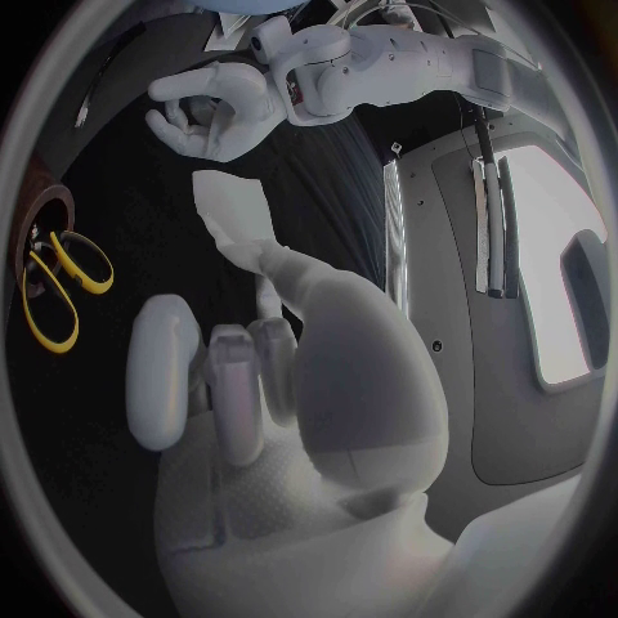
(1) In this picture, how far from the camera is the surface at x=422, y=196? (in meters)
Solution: 1.62 m
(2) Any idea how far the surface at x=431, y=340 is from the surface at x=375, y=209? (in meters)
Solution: 1.24 m
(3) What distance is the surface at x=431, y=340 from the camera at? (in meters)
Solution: 1.14 m
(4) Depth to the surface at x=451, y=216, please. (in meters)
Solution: 1.27 m
